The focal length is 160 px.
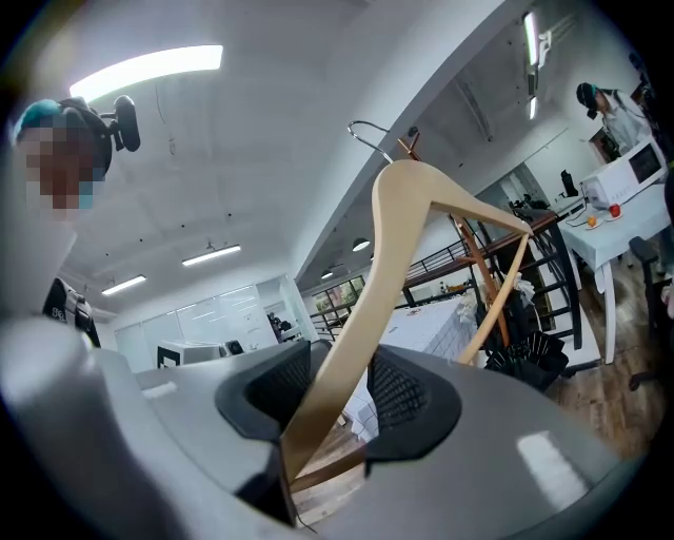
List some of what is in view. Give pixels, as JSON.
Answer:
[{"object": "hanger", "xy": [407, 236]}]

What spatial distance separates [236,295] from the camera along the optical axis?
12.114 ft

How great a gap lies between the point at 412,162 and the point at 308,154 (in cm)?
272.3

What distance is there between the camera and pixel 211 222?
2.943m

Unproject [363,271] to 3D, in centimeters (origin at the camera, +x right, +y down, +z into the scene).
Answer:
(106.7, 24.5, 698.6)

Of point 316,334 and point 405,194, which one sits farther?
point 316,334

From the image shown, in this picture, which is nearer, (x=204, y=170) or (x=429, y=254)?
(x=204, y=170)

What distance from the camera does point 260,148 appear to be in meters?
2.099

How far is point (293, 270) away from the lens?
14.805 feet

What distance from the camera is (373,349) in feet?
0.318

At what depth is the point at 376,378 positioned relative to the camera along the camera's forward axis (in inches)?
3.63

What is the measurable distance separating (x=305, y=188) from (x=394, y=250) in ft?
9.415

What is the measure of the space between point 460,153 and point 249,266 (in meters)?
6.616

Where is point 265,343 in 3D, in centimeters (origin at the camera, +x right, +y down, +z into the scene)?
(-183.6, 192.0, 352.4)

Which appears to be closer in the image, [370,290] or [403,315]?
[370,290]

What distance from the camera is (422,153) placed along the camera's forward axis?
2.965 meters

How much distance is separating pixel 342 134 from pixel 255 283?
3942 millimetres

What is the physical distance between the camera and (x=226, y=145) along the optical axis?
1.759 metres
